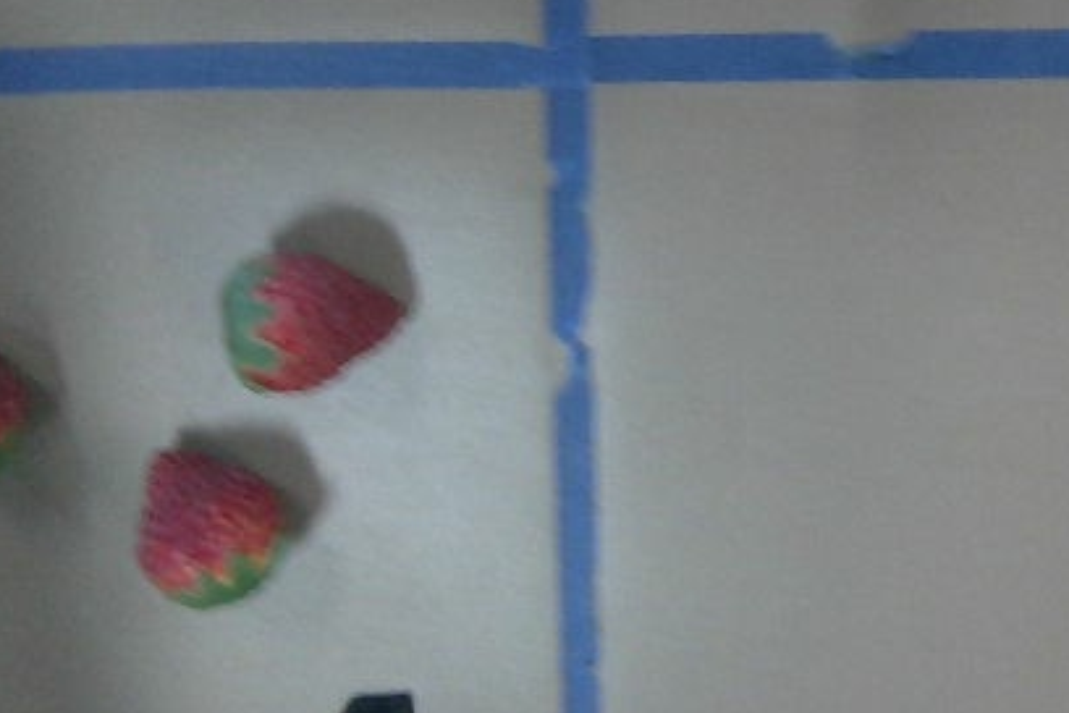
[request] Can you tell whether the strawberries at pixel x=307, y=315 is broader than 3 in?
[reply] no
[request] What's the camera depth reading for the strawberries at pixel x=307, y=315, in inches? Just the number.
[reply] 9.8
